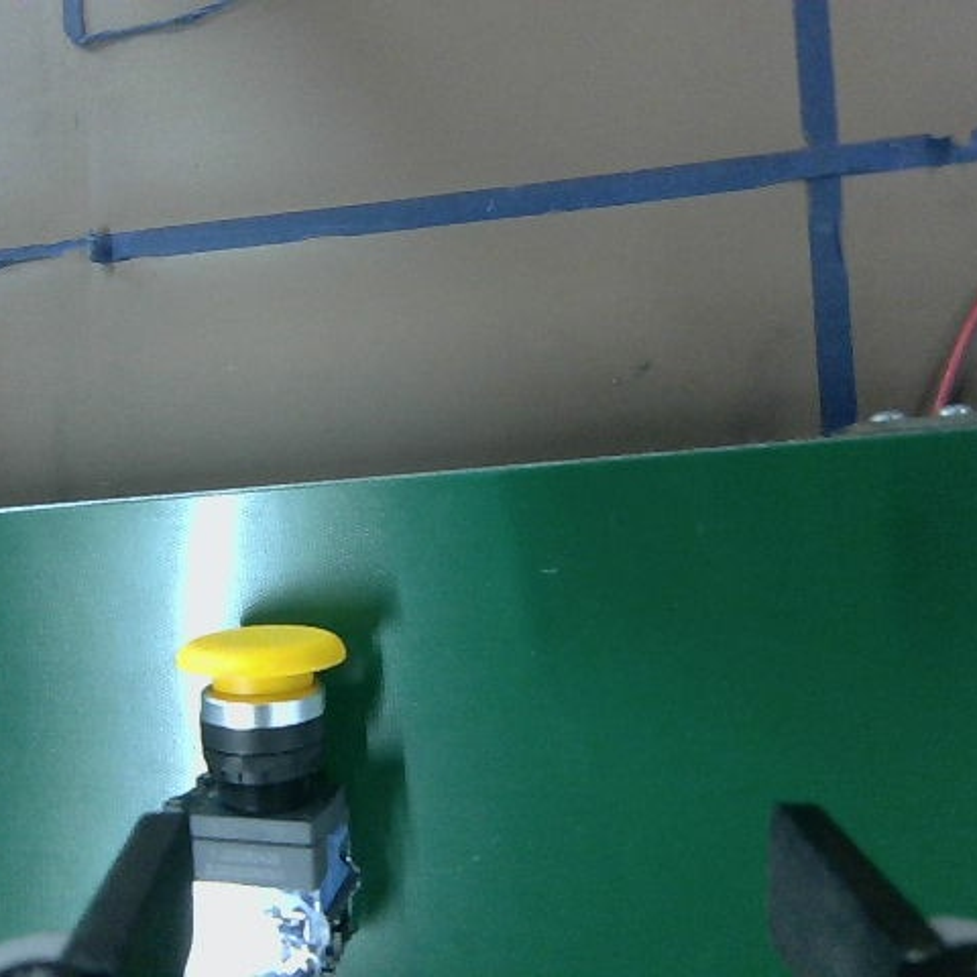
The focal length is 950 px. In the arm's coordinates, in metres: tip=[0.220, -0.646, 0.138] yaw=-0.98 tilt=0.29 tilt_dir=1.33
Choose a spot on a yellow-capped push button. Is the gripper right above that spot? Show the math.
Yellow-capped push button: at (267, 662)
Going straight down, the gripper lands at: (514, 755)
Error right in the picture: about -0.055 m
Error up in the picture: about 0.024 m
Picture right, in the arm's axes = (cos(yaw), sin(yaw)) = (cos(-0.98), sin(-0.98)) = (0.557, -0.830)
Picture up, in the arm's axes = (-sin(yaw), cos(yaw)) = (0.830, 0.557)
Move = error right * picture right + error up * picture up = -0.055 * (0.557, -0.830) + 0.024 * (0.830, 0.557) = (-0.011, 0.059) m
New position = tip + move = (0.220, -0.646) + (-0.011, 0.059) = (0.209, -0.587) m
Length of the move = sqrt((-0.011)^2 + 0.059^2) = 0.060 m
Lined up (within 0.02 m)? 0.060 >= 0.02, so no
